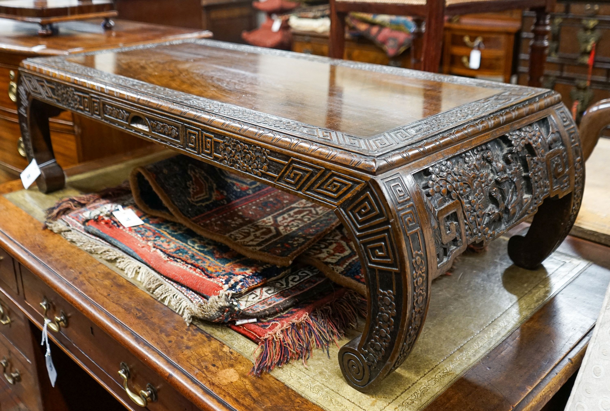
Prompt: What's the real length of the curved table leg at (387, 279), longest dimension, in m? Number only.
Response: 0.29

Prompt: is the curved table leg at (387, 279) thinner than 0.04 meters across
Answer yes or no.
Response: No

